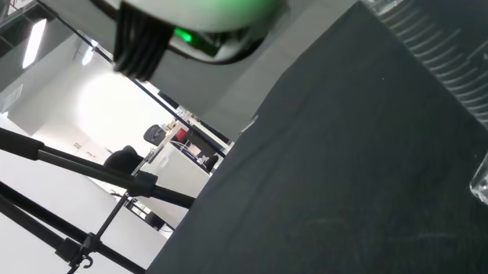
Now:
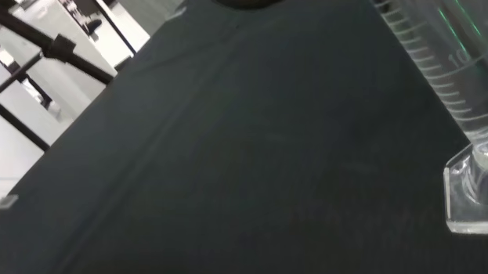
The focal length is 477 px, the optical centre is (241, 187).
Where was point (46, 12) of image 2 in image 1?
[168, 161]
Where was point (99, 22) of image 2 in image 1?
[216, 159]
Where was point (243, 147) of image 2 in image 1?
[291, 244]
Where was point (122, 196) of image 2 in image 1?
out of view
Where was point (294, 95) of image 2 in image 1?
[346, 164]
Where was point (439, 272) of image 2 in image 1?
out of view
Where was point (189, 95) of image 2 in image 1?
[248, 198]
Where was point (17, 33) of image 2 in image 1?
[102, 180]
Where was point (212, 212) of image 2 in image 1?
out of view
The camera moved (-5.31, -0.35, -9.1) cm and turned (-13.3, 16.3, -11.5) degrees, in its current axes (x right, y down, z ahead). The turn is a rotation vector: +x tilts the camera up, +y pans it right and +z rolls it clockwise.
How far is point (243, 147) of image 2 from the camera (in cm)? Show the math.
In image 1: (291, 244)
Lens distortion: small
Without the rotation = (291, 244) rotated by (13.3, -16.3, 11.5) degrees = (153, 128)
Parallax in x = 153 − 243 = -90 px
Pixels from centre = 153 − 241 = -88 px
Depth = (focal length × move right − pixels from centre × move ahead) / parallax = (477 × (-5.31) − (-88) × (-9.1)) / (-90) = (-2532.87 − 800.8) / (-90) = -3333.67 / (-90) = 37.0 cm
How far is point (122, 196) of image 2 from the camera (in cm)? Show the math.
In image 1: out of view, so can't triangulate
Estimated depth ≈ 42.1 cm
